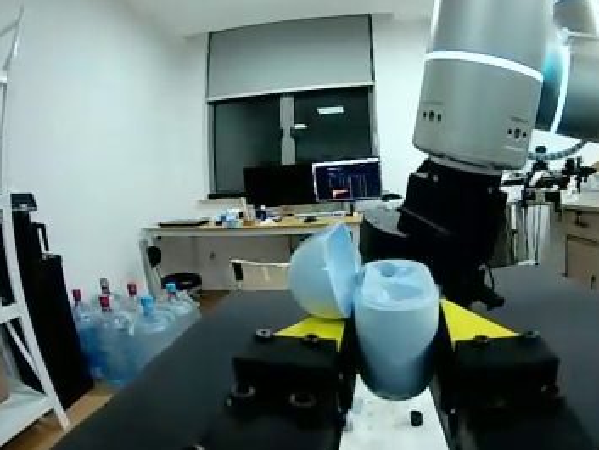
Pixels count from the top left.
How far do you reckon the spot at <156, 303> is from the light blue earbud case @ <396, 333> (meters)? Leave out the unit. 1.91
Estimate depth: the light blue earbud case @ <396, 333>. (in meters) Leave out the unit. 0.10
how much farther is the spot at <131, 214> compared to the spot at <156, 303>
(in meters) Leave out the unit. 0.69
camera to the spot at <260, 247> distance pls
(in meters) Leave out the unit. 2.89
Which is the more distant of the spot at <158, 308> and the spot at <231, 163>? spot at <231, 163>
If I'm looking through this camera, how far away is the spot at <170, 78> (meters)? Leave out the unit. 2.93
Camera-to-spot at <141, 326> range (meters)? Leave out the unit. 1.55
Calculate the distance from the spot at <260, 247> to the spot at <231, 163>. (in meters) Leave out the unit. 0.83
